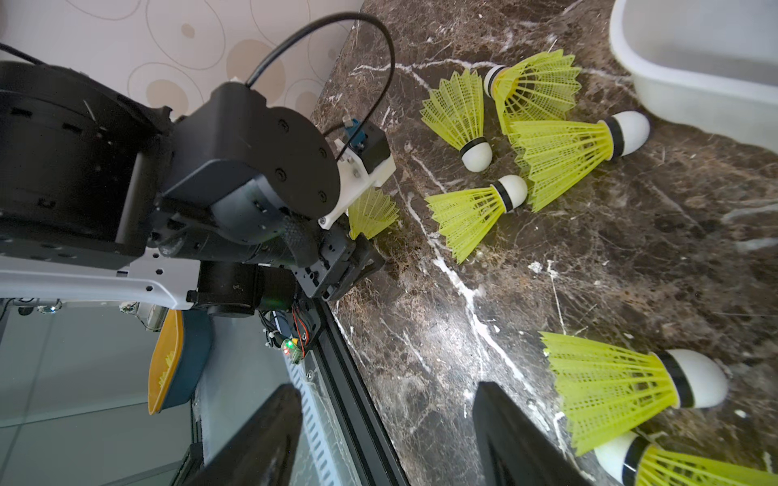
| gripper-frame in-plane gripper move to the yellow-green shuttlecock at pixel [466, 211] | Right: 6.2 cm and up: 0.9 cm. |
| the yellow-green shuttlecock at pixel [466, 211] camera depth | 22.3 cm. |
